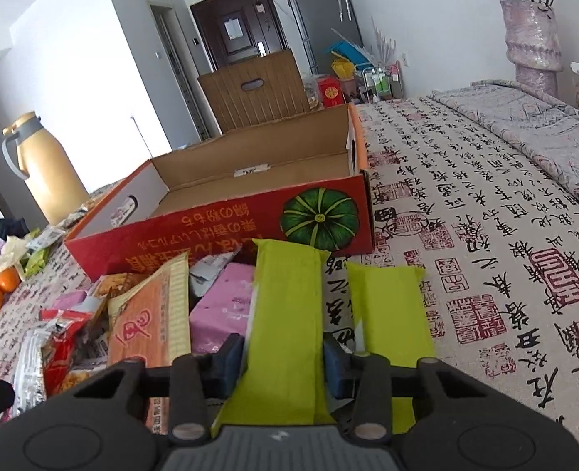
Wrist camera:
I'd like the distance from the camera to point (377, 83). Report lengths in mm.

Depth: 1664 millimeters.

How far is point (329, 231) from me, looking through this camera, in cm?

I'd estimate 22.6 centimeters.

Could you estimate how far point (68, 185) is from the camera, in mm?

Looks like 623 millimeters.

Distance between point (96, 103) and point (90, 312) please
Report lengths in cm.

About 299.1 centimeters, straight-line.

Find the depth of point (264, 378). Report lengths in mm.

Point (264, 378) sits about 108 millimeters away.

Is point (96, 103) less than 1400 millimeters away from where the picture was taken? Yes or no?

No

